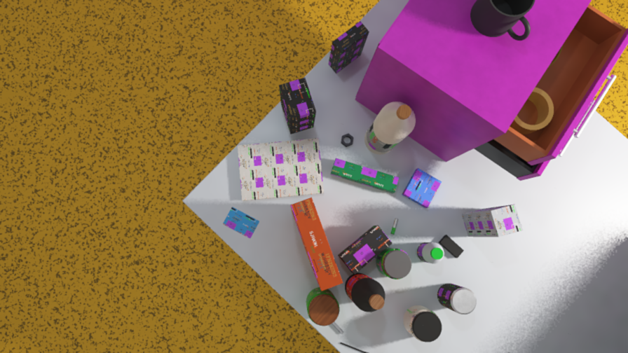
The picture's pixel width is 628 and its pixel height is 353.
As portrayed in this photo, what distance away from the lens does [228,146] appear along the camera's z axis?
1967 mm

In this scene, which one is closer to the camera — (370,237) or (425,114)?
(425,114)

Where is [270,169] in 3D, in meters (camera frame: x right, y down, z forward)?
(-0.118, -0.020, 1.322)

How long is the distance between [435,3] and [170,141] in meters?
1.289

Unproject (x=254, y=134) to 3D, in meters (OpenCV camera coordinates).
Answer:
(-0.166, -0.117, 1.350)

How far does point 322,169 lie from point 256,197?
20.0 cm

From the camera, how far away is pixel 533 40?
1004 millimetres

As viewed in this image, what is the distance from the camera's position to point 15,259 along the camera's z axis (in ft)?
6.171

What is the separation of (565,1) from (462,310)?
2.439ft

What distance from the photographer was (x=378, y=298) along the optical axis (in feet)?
3.322

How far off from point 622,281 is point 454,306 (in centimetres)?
53.3

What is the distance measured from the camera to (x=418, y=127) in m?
1.251

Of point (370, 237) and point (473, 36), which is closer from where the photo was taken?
point (473, 36)

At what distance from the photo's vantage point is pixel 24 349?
184.2cm

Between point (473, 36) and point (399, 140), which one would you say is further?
point (399, 140)

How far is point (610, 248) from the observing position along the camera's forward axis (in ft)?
4.429

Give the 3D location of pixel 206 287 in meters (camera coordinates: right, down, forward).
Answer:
(-0.424, 0.438, 1.896)

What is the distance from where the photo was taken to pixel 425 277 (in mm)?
1320

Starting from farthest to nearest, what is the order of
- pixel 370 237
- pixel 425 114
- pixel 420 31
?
pixel 370 237, pixel 425 114, pixel 420 31

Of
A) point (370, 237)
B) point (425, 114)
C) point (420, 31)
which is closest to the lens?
point (420, 31)

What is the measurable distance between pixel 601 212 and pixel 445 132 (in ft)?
1.859

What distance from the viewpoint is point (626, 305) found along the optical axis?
1332mm

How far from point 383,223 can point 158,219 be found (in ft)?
3.287
